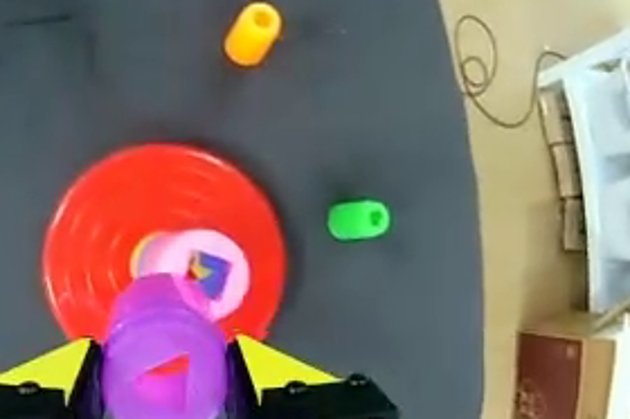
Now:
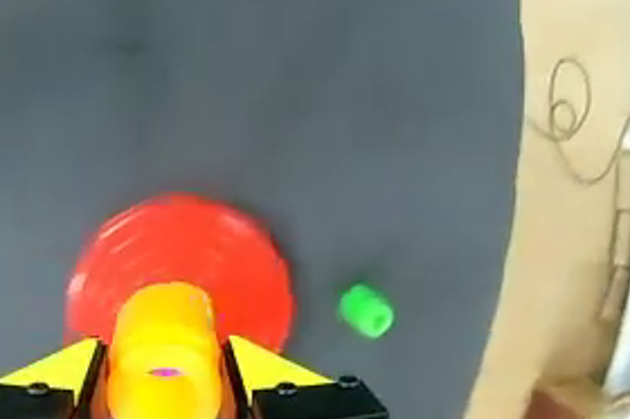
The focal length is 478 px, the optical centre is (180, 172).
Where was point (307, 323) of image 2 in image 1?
[303, 254]
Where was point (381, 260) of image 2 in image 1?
[357, 173]
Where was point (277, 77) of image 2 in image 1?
[213, 21]
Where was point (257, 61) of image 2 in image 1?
[191, 10]
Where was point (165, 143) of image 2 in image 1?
[117, 100]
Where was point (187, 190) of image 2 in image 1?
[149, 142]
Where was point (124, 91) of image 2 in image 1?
[67, 59]
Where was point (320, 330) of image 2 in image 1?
[319, 258]
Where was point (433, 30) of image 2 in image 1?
out of view
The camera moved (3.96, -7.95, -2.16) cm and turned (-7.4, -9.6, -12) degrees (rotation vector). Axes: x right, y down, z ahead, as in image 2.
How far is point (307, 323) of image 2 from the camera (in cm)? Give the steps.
In image 1: (303, 254)
Lens distortion: too large to triangulate
Depth ~ 36.3 cm
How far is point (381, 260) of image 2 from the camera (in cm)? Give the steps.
In image 1: (357, 173)
Lens distortion: too large to triangulate
Depth ~ 35.7 cm
